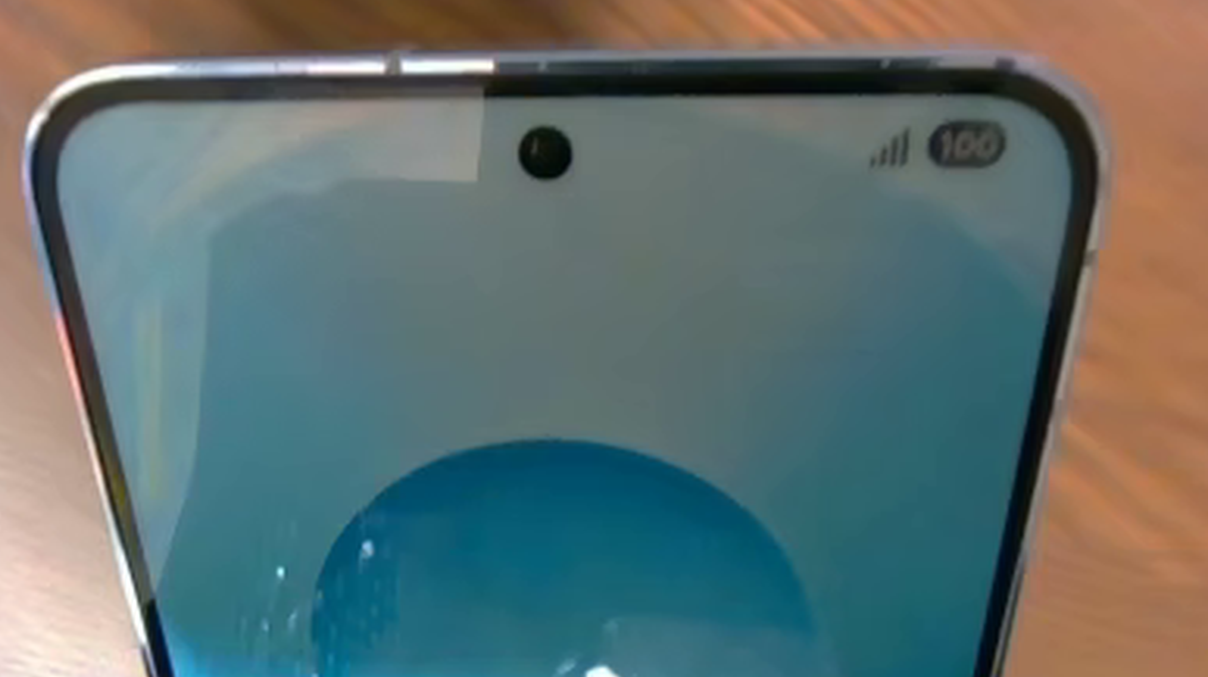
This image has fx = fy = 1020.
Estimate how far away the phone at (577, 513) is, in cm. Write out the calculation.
True span ≈ 6.9 cm
Edge pixels: (110, 513), (1031, 513)
Span in the image = 1031 - 110 = 921 px
Depth = focal length × true span / span in the image = 1020 × 6.9 / 921 = 7.6 cm
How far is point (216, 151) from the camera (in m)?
0.065
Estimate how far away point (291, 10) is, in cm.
20.6
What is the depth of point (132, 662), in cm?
22.8
